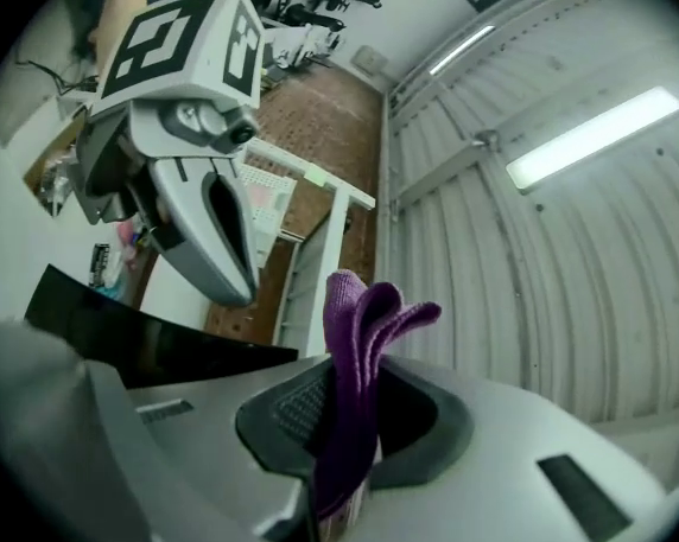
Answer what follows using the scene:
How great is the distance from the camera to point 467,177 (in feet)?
4.109

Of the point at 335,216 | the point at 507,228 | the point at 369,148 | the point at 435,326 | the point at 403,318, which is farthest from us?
the point at 369,148

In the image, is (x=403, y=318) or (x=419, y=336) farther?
(x=419, y=336)

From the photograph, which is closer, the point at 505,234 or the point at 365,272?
the point at 505,234

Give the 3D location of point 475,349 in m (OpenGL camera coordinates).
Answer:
(0.836, -0.494, -0.878)

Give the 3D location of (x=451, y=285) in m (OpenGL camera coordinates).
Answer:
(0.832, -0.107, -1.179)

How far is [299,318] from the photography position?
2.358 ft

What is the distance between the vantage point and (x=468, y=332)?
37.71 inches

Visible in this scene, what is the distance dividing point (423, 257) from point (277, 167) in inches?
58.55

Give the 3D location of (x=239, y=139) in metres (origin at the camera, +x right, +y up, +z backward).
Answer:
(-0.074, 0.094, -0.104)

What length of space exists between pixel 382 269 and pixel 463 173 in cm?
118.6

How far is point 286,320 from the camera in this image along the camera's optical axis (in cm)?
89.7

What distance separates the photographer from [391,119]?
2600 millimetres

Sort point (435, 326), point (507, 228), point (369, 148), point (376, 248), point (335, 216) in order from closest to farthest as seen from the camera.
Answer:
point (335, 216) → point (507, 228) → point (435, 326) → point (376, 248) → point (369, 148)

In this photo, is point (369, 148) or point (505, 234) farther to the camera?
point (369, 148)

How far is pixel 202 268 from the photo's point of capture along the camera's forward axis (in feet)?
0.321

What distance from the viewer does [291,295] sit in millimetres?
930

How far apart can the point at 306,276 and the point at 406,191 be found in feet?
4.967

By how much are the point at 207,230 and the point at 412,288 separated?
1.612 m

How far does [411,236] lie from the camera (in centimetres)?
173.0

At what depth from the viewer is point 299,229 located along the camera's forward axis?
1.346 m

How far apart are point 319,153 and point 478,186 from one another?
1.521 m

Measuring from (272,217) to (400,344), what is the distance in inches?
56.53
